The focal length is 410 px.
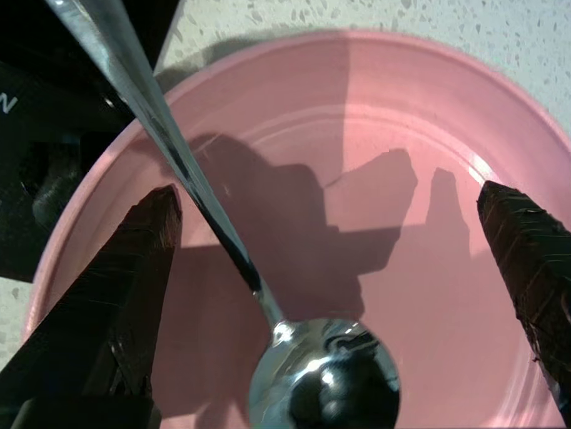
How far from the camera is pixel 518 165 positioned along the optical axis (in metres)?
0.18

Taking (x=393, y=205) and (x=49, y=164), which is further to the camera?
(x=393, y=205)

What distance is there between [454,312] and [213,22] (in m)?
0.15

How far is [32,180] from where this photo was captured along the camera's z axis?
112 mm

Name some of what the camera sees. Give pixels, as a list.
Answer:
- wide flat pink plastic plate (513, 136)
- slim silver metal spoon (320, 375)

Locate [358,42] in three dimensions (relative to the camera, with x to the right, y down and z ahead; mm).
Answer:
(24, -56, 133)

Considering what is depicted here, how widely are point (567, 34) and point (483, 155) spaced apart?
0.10 metres

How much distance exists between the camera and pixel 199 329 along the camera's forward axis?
13.9 centimetres

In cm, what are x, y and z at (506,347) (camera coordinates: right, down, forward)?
(10.6, 6.4, 19.2)

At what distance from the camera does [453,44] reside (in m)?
0.17

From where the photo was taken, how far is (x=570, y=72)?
211 millimetres

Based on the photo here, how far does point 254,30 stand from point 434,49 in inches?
2.49

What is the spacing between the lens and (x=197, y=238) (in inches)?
5.33

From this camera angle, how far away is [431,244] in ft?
0.57

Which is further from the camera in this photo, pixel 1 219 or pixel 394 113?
pixel 394 113

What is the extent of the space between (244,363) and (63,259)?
0.230 feet

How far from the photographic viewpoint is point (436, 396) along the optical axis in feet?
0.59
